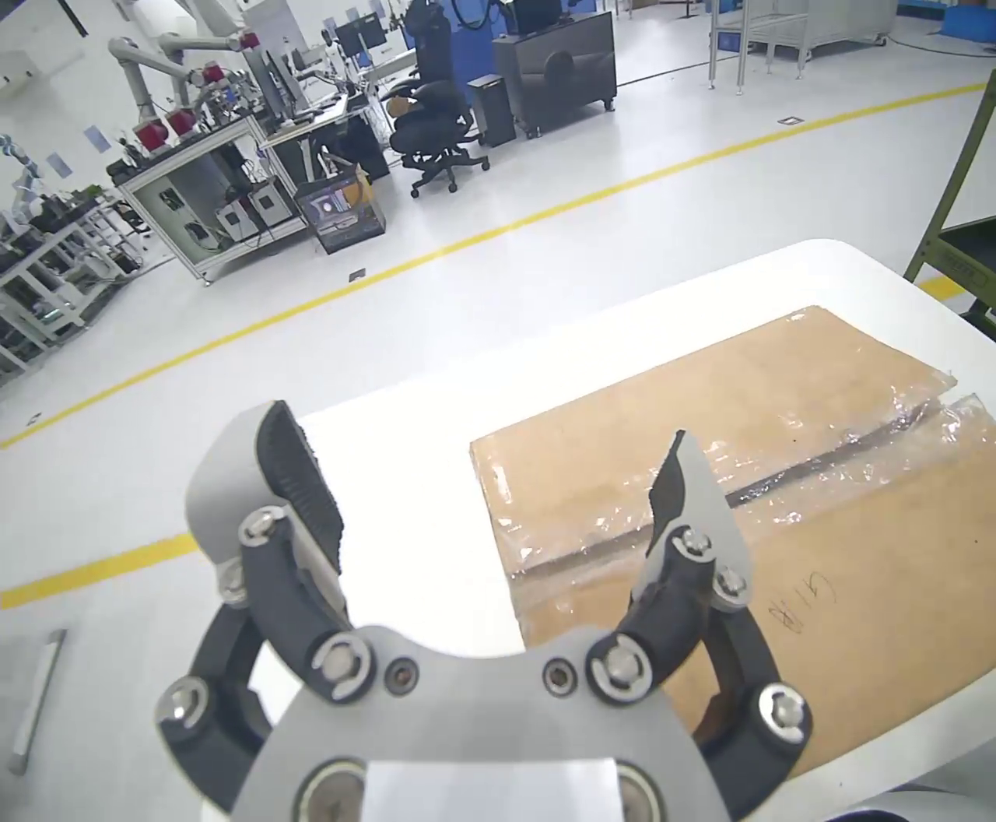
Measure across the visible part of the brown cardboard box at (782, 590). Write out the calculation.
Actual span: about 25.1 cm
Edge pixels: (688, 355), (846, 751)
Span in the image = sqrt((846 - 688)^2 + (751 - 355)^2) = 426 px
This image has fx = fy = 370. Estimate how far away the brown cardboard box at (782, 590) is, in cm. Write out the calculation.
Distance = focal length * actual span / span in the image = 370 * 25.1 / 426 = 21.8 cm
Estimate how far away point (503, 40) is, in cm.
278.6
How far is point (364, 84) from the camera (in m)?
3.926
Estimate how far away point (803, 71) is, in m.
2.558
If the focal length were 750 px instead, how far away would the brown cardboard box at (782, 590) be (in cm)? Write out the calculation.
Distance = focal length * actual span / span in the image = 750 * 25.1 / 426 = 44.2 cm
